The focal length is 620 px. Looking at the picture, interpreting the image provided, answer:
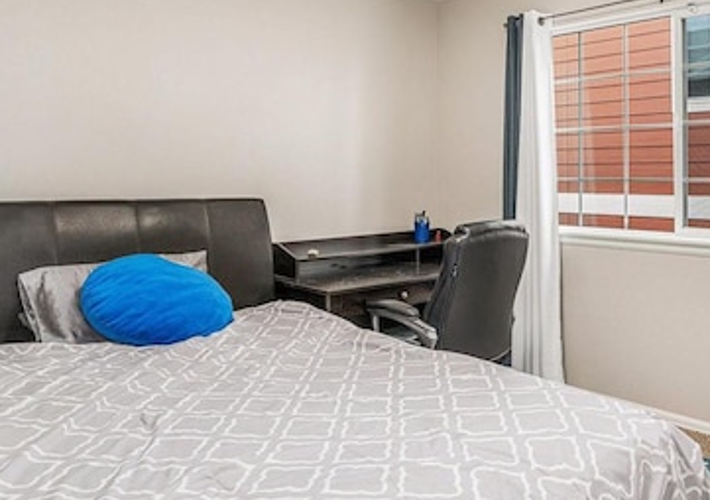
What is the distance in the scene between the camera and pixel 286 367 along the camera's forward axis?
2.08m

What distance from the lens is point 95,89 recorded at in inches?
114

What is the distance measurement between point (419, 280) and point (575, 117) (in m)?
1.42

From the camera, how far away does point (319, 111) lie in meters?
3.63

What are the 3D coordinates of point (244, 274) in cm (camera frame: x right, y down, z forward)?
(-52, 11, 316)

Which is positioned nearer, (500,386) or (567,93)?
(500,386)

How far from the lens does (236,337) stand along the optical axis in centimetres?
242

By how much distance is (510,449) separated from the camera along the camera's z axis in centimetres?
136

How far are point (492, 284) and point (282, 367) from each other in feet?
3.09

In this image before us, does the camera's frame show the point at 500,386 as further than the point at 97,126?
No

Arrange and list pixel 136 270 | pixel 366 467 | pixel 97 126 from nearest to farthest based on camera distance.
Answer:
pixel 366 467 < pixel 136 270 < pixel 97 126

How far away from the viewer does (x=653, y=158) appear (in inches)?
127

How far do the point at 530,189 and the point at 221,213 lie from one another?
1.71 metres

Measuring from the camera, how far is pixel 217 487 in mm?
1302

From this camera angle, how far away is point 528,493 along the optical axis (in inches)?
47.2

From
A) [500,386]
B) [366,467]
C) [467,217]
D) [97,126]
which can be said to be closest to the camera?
[366,467]

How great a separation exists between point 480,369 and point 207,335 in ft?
3.48

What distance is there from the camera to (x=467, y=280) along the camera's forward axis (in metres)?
2.41

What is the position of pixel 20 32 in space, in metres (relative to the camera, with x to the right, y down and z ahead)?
(-1.37, -0.91, 2.70)

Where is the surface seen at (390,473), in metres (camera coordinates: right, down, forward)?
(0.08, 0.45, 1.29)

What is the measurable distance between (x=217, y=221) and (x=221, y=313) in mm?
748

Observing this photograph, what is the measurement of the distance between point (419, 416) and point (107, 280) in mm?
1365

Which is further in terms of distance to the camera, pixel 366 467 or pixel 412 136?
pixel 412 136
